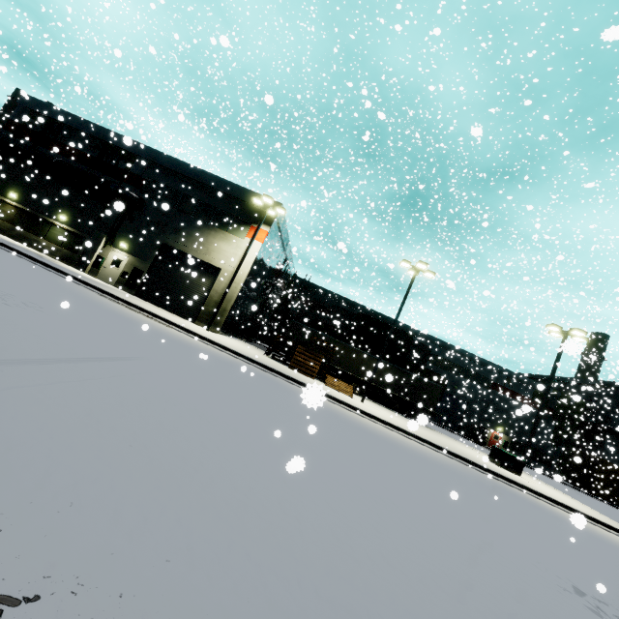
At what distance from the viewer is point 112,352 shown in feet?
21.9

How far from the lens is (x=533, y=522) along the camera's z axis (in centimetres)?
897

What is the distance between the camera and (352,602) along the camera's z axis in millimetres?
2596

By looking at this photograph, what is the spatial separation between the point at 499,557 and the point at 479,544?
31cm

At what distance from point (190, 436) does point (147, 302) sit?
791 inches

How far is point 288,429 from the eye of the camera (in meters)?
6.93

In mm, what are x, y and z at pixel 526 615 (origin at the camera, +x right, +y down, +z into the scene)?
(2568, 3620, 3660)

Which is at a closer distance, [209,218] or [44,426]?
[44,426]

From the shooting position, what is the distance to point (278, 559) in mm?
2703

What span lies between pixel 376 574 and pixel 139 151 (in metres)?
29.5

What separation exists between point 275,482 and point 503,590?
3284mm

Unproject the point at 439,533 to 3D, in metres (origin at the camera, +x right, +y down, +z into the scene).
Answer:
(2.08, 3.58, 4.95)

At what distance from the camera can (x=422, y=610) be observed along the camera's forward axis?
2.88 meters

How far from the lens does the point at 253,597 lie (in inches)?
87.3

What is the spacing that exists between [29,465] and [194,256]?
22369mm

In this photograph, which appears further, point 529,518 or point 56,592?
point 529,518

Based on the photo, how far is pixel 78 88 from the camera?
10148 mm

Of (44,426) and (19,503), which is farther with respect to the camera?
(44,426)

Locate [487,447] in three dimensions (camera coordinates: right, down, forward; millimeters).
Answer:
(23026, 17785, 39938)

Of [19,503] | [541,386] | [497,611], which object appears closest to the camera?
[19,503]

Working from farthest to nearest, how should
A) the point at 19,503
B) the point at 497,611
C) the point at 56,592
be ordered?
the point at 497,611 > the point at 19,503 > the point at 56,592

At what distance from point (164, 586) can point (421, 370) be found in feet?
112

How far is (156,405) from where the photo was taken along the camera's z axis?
488cm
